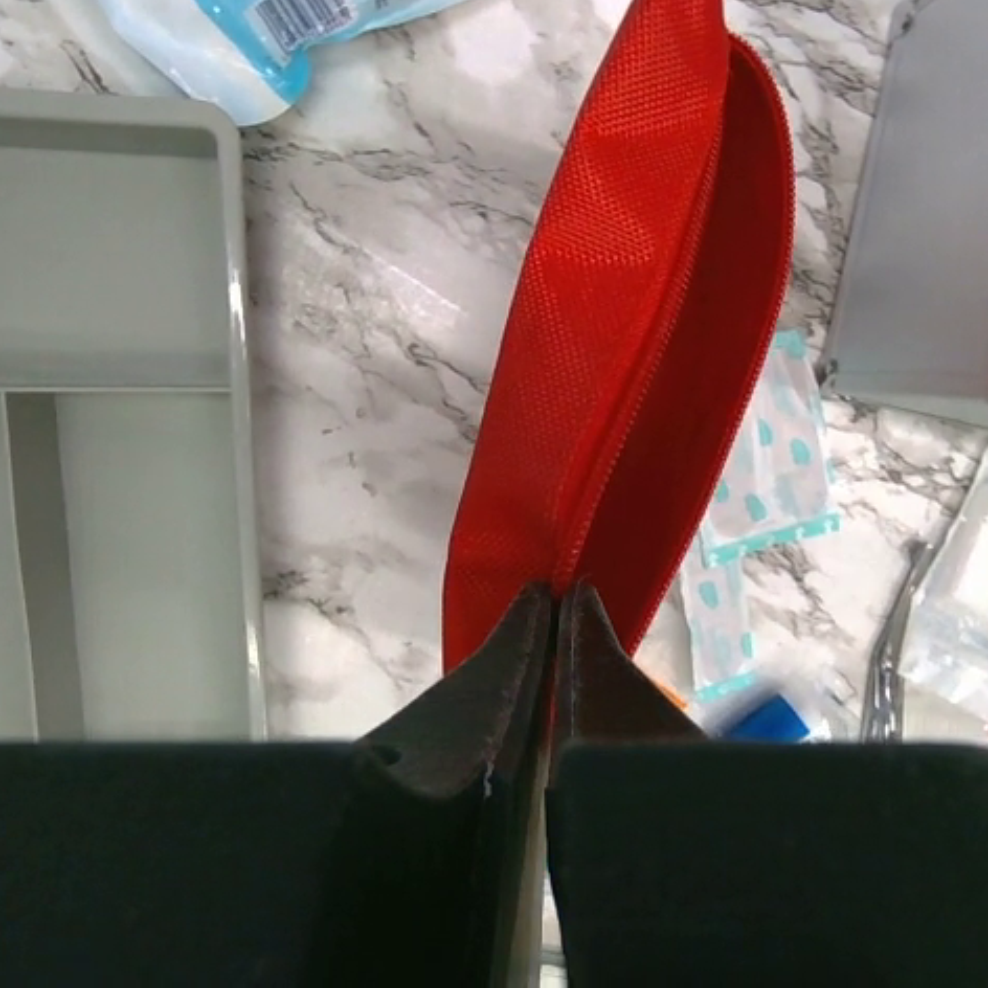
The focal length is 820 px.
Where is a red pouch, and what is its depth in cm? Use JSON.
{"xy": [660, 254], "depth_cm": 14.7}
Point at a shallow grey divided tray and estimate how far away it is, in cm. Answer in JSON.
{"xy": [93, 595], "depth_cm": 29.3}
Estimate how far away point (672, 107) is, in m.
0.151
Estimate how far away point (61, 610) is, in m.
0.284
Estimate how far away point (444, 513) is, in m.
0.317
